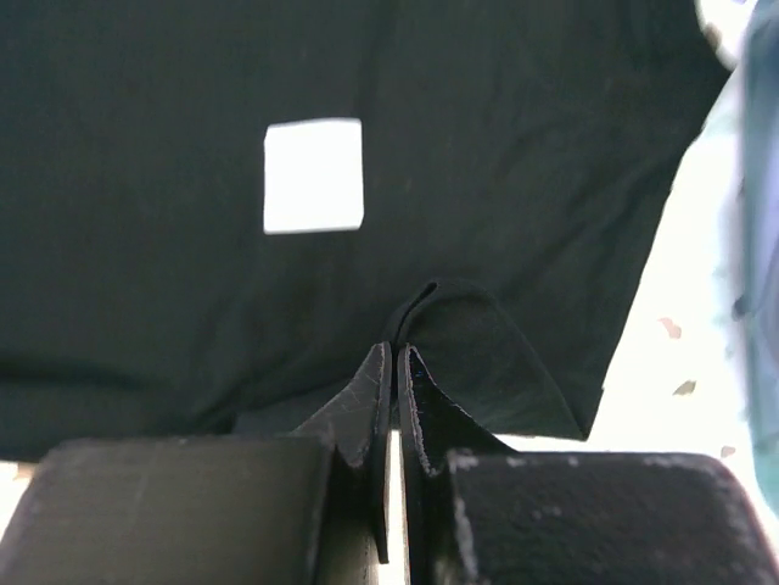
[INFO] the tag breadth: 0.049 meters
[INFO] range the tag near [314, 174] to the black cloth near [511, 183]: 0.099 meters
